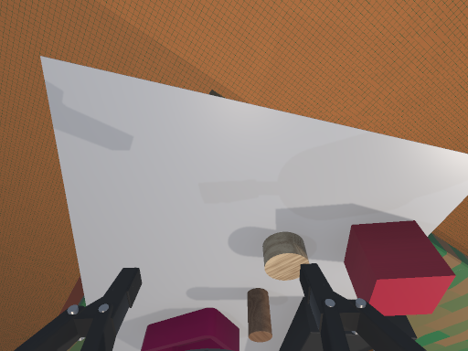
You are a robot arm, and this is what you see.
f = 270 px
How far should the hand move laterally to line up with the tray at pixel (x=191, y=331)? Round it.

Left by 4 cm

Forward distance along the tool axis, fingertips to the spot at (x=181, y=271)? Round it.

12 cm

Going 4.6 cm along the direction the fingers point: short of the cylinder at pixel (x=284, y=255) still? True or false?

True

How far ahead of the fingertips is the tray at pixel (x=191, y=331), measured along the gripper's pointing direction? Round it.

11 cm

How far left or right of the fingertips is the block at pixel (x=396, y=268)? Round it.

Right by 14 cm

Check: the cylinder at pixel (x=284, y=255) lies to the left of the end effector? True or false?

False

